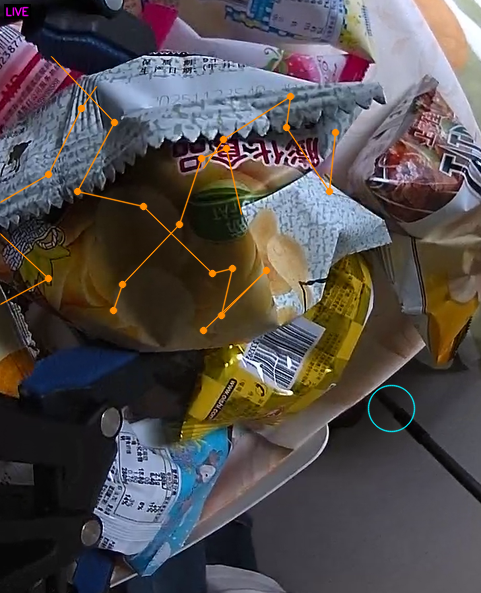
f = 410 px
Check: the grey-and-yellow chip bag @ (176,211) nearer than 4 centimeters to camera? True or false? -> False
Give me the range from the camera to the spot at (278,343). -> 16.8 centimeters
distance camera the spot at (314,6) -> 12.9 centimeters
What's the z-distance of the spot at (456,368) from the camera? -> 69.0 centimeters
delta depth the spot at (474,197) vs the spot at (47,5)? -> 9.4 centimeters
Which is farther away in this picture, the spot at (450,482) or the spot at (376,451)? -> The spot at (376,451)
